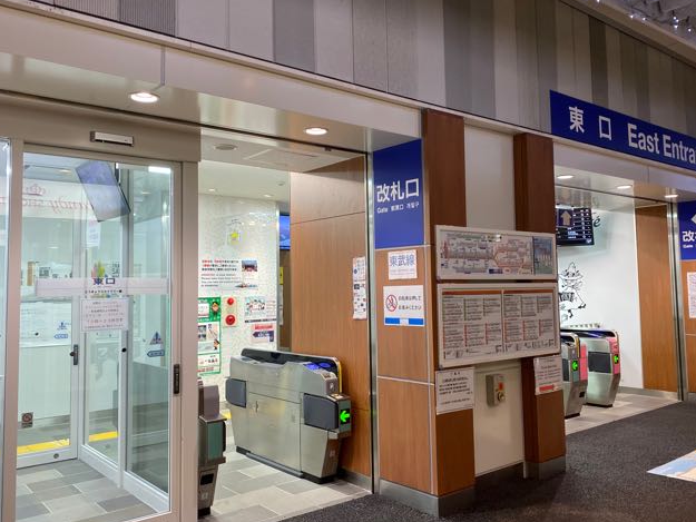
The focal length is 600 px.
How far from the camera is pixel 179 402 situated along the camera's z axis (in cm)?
376

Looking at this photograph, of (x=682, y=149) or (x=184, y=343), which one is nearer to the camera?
(x=184, y=343)

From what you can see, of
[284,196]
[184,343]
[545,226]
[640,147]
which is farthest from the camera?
[284,196]

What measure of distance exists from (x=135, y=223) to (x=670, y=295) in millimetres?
6712

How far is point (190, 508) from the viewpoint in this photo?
3779mm

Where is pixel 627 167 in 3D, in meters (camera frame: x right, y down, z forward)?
(2.78, -0.93, 5.85)

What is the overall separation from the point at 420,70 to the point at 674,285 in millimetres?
5322

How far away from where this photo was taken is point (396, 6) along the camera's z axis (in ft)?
13.2

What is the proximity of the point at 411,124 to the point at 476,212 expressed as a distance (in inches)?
34.1

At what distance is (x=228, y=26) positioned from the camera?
10.6 feet

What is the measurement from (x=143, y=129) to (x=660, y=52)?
5519 mm

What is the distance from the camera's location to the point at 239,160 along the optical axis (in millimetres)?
4771

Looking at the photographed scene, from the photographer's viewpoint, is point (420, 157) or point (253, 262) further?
point (253, 262)

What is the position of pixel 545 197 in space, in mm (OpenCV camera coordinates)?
(1609, -518, 4826)

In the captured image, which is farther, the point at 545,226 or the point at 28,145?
the point at 545,226

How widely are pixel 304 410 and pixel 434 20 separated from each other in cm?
312

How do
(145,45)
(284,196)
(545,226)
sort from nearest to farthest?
(145,45) < (545,226) < (284,196)

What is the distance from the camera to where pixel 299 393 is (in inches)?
193

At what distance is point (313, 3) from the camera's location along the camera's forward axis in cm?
359

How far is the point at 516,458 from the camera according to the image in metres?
4.64

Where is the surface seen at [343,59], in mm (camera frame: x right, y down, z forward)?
(-27, -1260, 3726)

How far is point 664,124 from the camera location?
20.7 ft

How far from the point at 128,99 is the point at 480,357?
2.82 metres
